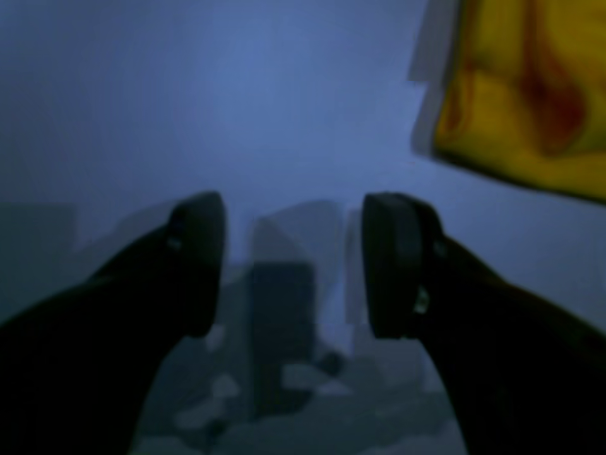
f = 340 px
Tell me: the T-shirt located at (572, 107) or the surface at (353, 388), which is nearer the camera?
It's the T-shirt located at (572, 107).
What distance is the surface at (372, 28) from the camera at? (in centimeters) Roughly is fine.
Close to 13 centimeters.
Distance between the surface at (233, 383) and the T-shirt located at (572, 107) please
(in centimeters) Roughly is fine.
Approximately 17 centimeters.
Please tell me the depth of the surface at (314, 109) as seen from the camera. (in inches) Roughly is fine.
Estimated at 5 inches.
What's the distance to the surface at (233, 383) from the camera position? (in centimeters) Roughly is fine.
That's 15 centimeters.
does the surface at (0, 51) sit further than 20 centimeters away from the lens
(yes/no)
no
